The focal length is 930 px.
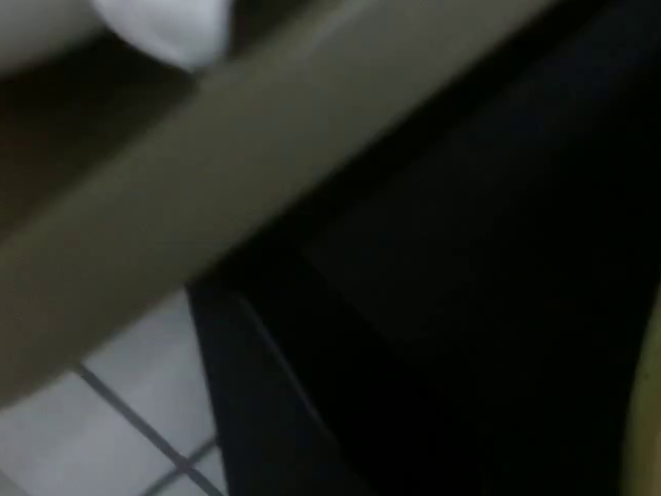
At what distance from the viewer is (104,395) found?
0.652ft

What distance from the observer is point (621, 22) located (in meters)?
0.178

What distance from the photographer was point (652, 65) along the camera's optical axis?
0.179m

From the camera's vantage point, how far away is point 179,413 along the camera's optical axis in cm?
19.9

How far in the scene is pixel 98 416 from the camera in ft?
0.655

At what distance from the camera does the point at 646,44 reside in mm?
179

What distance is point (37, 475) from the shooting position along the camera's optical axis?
0.668 ft

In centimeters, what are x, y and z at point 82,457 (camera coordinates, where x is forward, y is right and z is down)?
(20.2, -5.2, 4.4)

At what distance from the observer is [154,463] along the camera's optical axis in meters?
0.202

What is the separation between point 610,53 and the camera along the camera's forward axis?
17.9 cm
